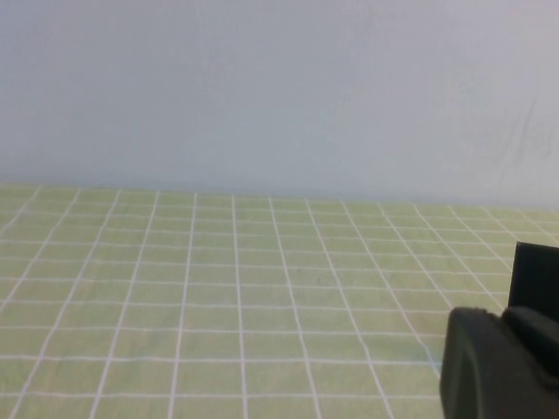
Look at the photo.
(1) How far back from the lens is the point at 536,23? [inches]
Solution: About 29.9 in.
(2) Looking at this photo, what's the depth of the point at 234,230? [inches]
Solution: About 27.6 in.
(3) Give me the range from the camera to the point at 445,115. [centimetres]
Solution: About 80.1 cm.
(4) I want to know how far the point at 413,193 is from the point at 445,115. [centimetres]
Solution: About 11.6 cm.
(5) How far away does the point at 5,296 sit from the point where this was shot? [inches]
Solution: About 20.5 in.
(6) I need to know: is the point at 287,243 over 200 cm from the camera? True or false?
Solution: False.
